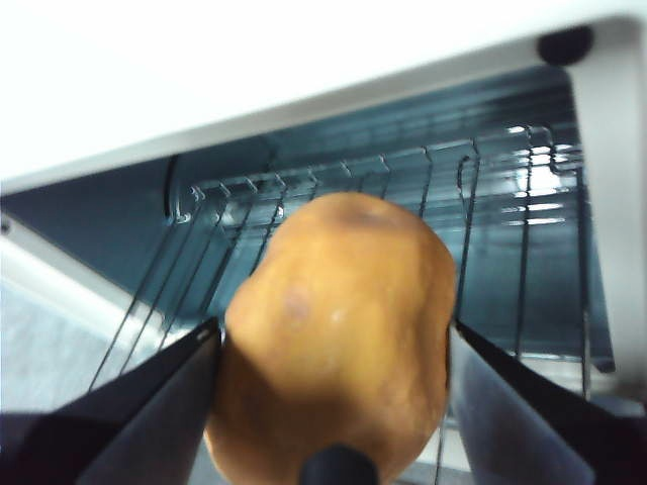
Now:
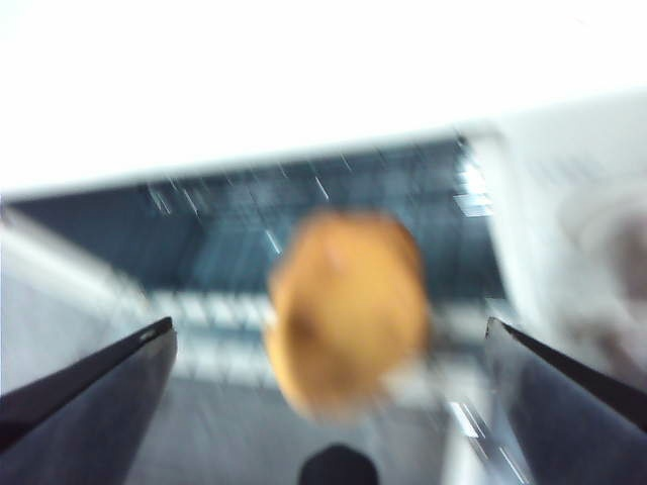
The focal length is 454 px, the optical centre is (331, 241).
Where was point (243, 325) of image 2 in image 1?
hidden
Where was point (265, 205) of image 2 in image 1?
hidden
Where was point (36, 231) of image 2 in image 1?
[39, 244]
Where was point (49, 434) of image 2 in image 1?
on the gripper
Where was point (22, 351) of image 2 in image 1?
[41, 376]
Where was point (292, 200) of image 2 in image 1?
hidden
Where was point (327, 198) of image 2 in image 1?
hidden
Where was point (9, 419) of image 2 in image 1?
on the gripper
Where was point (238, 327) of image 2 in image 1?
hidden
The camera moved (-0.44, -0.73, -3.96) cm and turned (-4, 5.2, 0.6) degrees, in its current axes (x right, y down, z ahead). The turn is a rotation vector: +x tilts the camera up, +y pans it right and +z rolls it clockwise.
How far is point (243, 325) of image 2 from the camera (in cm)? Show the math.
Same point in image 1: hidden, so can't triangulate
Estimated depth: about 30.1 cm
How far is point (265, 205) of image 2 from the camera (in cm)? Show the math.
Same point in image 1: hidden, so can't triangulate
Estimated depth: about 36.8 cm
